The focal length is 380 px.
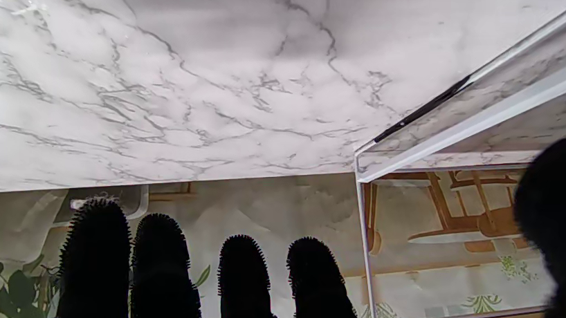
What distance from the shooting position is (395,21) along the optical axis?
0.17 metres

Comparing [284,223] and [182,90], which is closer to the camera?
[182,90]

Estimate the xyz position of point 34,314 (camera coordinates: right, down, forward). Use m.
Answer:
(-0.421, 0.264, 0.608)

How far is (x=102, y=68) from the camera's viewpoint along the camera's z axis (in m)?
0.19

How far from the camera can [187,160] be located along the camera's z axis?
15.27 inches

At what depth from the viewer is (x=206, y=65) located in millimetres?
195

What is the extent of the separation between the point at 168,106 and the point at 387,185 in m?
0.60

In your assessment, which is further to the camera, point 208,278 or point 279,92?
point 208,278

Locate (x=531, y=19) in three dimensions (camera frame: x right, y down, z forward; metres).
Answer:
(0.114, -0.064, 0.181)

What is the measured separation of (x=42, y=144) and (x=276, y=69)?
21.7 centimetres

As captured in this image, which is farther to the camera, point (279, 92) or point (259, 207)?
point (259, 207)

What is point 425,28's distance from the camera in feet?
0.59

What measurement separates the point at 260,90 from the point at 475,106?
0.17 meters

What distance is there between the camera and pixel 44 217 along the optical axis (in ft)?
2.20

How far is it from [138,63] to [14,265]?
64.0cm

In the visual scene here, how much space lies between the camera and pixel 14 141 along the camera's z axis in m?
0.28

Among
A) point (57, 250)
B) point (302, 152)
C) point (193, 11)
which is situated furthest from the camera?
point (57, 250)

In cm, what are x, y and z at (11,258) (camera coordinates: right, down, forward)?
(-47.7, 17.4, 63.3)

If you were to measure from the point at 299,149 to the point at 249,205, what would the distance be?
360mm

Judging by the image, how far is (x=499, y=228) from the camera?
30.69 inches

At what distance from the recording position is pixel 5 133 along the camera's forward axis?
0.867ft

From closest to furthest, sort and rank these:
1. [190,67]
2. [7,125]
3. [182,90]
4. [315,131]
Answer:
[190,67] < [182,90] < [7,125] < [315,131]
